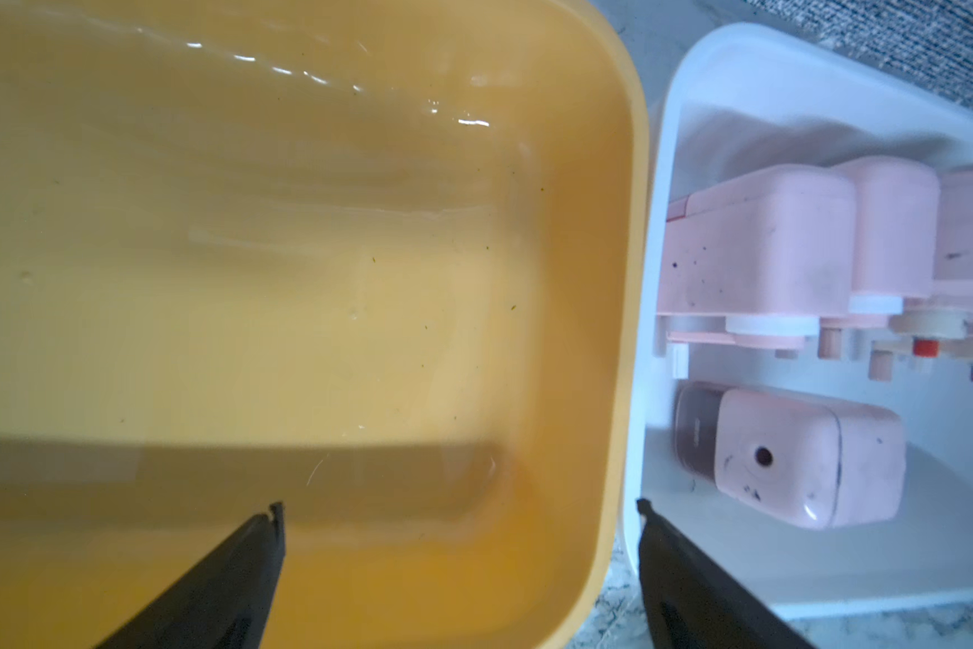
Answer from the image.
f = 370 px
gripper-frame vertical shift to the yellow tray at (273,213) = Up: 51 mm
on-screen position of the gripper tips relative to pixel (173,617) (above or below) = Above
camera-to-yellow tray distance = 175 mm
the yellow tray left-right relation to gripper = Left
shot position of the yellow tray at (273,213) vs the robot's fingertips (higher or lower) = Higher
